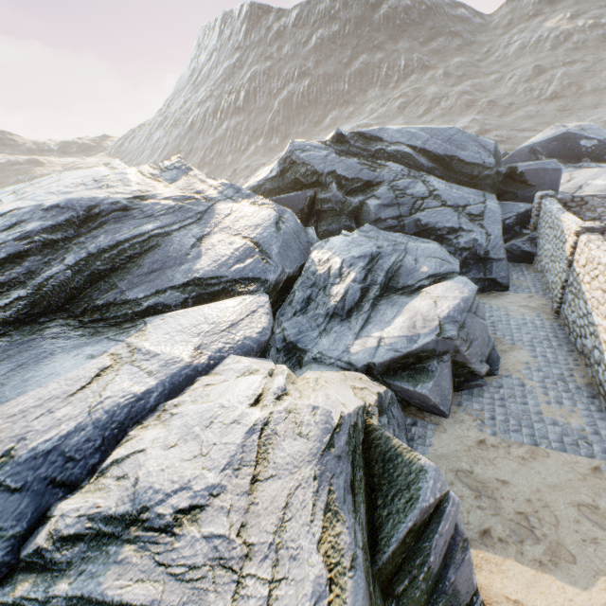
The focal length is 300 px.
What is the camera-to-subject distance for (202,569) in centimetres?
301

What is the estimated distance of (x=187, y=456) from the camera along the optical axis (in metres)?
4.01

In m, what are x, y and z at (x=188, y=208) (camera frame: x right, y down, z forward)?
(-4.27, -3.53, 11.34)

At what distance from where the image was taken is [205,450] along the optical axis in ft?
13.3

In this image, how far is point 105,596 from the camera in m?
3.14

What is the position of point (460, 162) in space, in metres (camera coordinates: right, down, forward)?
(8.46, -7.55, 16.27)

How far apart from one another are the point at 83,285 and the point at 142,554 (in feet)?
25.8

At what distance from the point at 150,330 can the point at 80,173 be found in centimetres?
956

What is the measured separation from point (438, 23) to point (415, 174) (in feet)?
290

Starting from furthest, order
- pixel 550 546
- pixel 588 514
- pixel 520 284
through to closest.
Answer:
pixel 520 284 > pixel 588 514 > pixel 550 546

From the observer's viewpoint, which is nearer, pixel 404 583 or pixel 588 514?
pixel 404 583

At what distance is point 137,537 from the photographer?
3.46m

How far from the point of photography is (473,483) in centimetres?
620

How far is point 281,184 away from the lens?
17500 mm

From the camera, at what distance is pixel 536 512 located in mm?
5582

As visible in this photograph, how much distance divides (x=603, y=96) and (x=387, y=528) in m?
66.5

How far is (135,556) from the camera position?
10.9 ft

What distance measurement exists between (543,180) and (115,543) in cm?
2158

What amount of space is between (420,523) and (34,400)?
676 centimetres

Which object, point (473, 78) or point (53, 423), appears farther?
point (473, 78)

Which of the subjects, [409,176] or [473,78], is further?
[473,78]

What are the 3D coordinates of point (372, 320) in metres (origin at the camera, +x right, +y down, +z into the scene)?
(2.04, 0.51, 8.90)

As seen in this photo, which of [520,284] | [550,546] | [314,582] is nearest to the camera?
[314,582]
